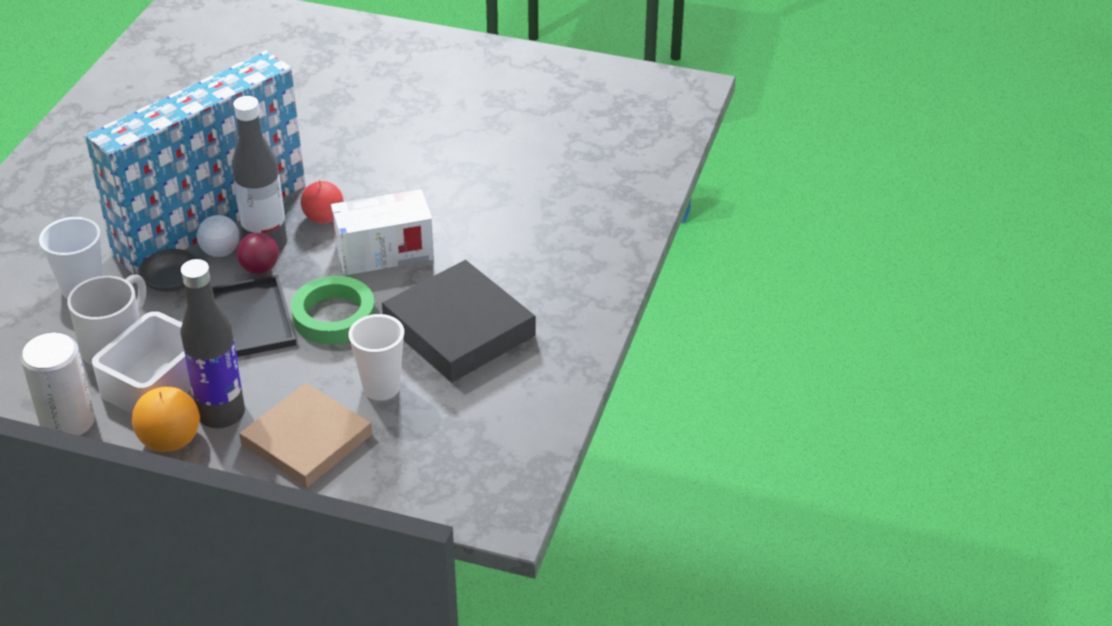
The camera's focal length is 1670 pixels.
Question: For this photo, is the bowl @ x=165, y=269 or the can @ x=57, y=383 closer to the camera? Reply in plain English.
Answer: Pretty sure it's the can.

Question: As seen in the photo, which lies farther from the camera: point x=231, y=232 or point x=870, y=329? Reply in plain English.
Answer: Point x=870, y=329 is farther.

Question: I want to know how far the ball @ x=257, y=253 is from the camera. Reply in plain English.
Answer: It's 2.2 m away.

